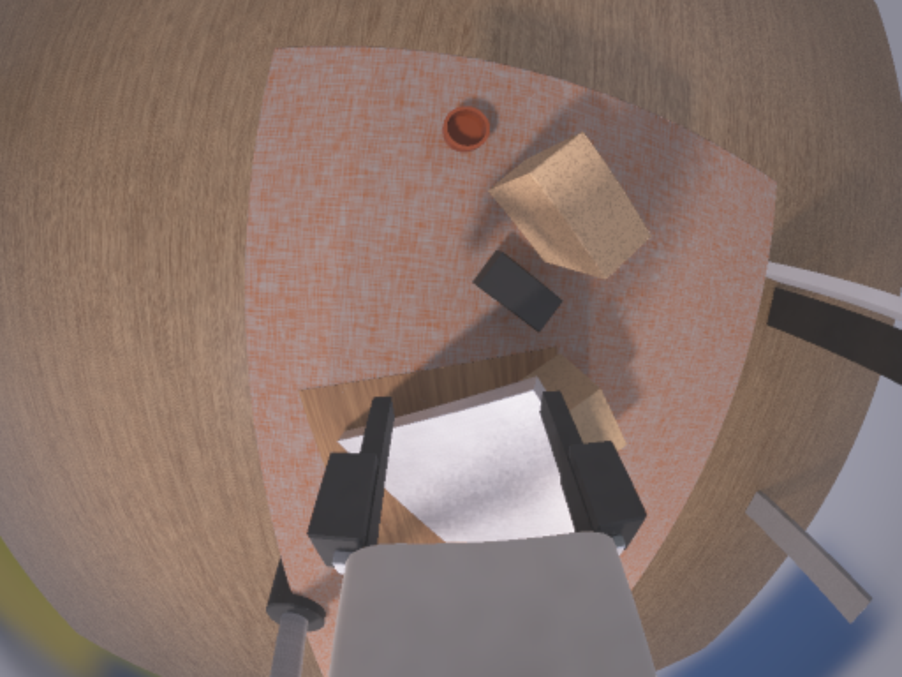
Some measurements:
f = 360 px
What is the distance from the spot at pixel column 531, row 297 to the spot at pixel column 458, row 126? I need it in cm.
~14.7 centimetres.
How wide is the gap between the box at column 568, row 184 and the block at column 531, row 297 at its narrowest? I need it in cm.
~1.8 centimetres.
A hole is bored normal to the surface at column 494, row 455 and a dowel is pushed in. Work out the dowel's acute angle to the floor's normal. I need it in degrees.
~31 degrees.
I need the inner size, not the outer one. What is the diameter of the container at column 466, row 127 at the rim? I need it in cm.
~2.9 centimetres.
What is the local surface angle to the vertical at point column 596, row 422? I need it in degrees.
~90 degrees.
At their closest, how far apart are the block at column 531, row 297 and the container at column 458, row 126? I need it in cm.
~8.1 centimetres.
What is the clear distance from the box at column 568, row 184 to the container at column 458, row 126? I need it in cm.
~3.1 centimetres.
